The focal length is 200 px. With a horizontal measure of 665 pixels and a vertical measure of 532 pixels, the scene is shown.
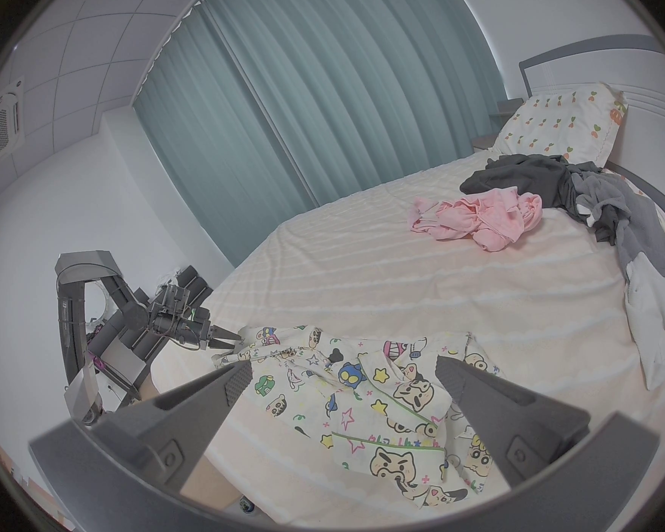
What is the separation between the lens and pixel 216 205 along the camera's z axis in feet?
6.68

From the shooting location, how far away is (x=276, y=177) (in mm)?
1641

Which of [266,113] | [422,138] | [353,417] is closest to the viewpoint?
[353,417]

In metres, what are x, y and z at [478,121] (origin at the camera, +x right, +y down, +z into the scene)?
(1.037, -1.043, 0.988)

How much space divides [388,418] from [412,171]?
1519 mm

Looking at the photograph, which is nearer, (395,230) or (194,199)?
(395,230)

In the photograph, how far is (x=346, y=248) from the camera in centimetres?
68.9

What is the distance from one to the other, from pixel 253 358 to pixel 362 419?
30.2 centimetres

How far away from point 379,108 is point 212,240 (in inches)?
96.30

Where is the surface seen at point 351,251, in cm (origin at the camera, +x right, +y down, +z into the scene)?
(6.2, -5.0, 65.8)

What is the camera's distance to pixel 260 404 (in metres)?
0.31

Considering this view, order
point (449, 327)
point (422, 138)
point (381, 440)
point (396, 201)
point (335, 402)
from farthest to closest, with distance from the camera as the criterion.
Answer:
point (422, 138) → point (396, 201) → point (449, 327) → point (335, 402) → point (381, 440)

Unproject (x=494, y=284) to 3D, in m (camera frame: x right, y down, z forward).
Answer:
(0.284, 0.033, 0.281)

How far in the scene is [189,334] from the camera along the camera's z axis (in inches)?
15.11

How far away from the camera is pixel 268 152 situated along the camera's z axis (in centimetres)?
150.3

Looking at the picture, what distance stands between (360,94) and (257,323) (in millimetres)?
1504

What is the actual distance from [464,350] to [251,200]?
6.832 ft

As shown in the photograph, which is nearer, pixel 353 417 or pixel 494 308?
pixel 353 417

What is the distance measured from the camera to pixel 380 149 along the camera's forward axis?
1283 mm

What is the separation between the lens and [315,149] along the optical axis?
141.5cm

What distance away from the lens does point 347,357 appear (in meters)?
0.32

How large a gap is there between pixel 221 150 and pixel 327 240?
65.10 inches

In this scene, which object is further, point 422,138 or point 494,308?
point 422,138
